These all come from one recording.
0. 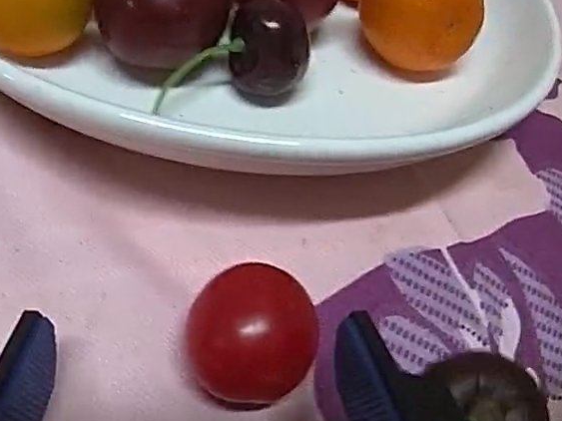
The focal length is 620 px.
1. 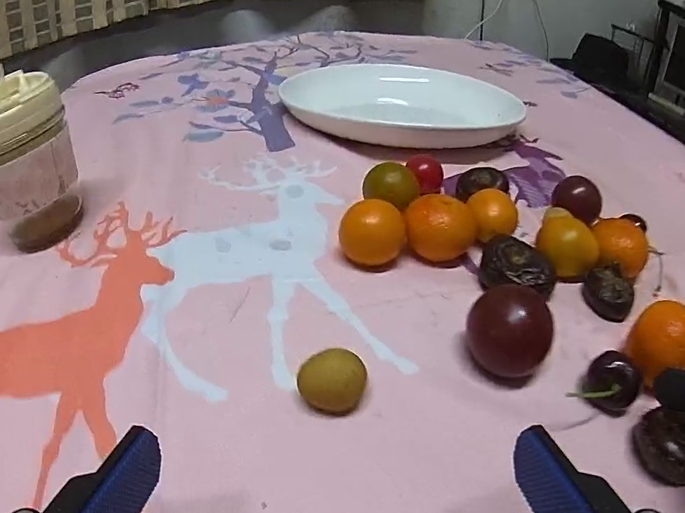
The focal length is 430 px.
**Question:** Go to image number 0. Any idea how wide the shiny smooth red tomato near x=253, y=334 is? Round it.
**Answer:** 3 centimeters

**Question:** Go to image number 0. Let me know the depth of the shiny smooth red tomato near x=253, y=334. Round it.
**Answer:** 12 centimeters

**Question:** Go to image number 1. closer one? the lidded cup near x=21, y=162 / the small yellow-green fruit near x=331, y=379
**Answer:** The small yellow-green fruit

